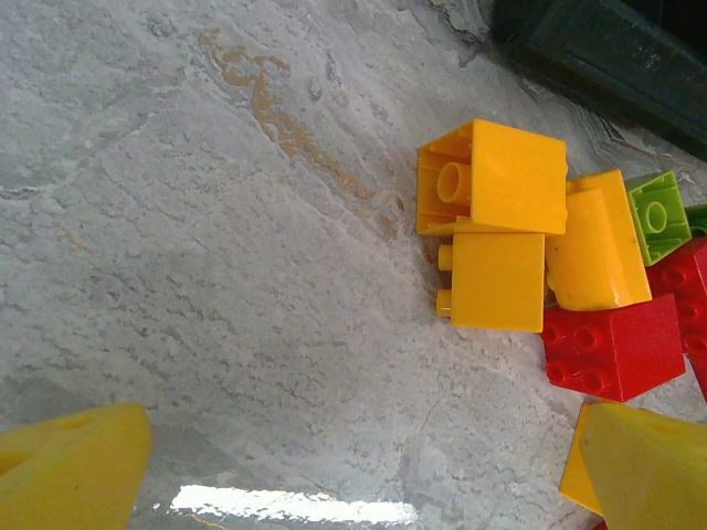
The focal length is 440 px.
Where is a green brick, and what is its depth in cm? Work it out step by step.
Pixel: (661, 225)
Edge pixels: (649, 175), (669, 253)
Size in pixels = sqrt((669 - 649)^2 + (253 - 175)^2) = 81 px
True size ≈ 3.3 cm
Depth = focal length * true size / size in pixels = 440 * 3.3 / 81 = 17.9 cm
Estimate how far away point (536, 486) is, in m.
0.173
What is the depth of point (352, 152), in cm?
14.6
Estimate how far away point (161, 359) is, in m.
0.119
